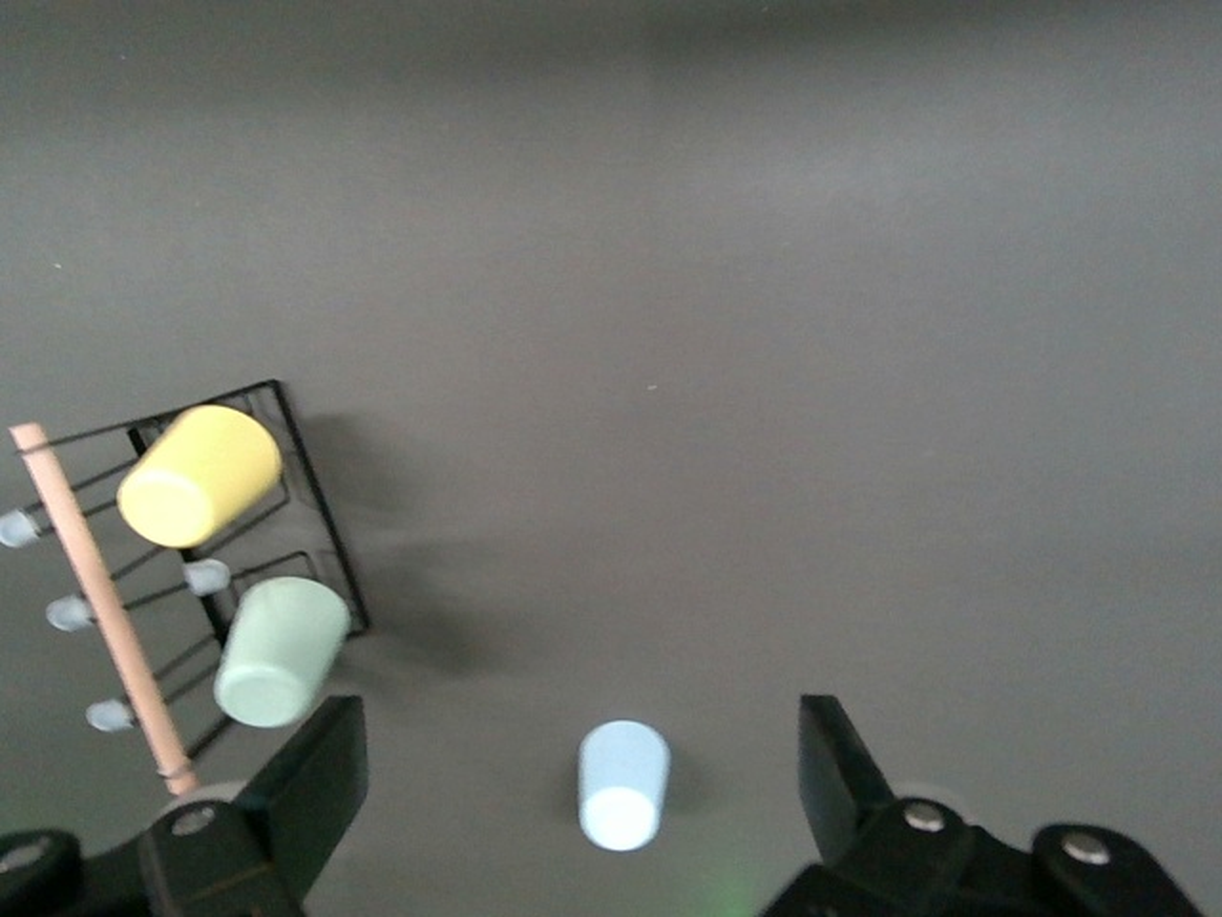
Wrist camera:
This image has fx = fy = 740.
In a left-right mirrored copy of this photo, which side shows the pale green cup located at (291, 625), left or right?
right

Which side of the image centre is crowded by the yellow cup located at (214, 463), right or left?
left

